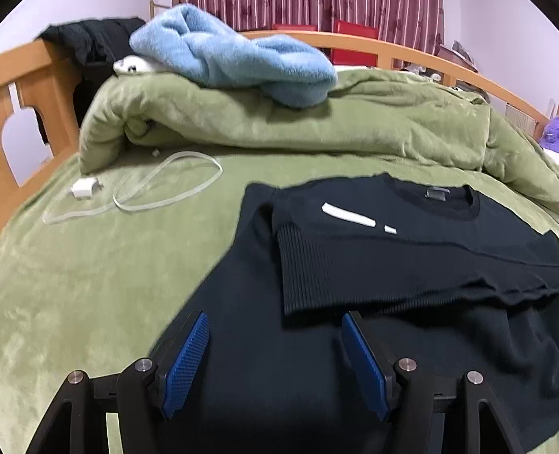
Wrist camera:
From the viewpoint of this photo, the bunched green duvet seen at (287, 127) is 40.1 cm away.
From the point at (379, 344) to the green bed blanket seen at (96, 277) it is 27.3 cm.
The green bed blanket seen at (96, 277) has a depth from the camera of 21.5 cm.
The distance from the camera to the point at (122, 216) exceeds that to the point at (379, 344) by 21.1 cm.
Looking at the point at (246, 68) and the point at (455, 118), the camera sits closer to the point at (246, 68).
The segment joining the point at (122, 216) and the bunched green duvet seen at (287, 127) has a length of 29.3 cm.
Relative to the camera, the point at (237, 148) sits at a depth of 44.2 cm.
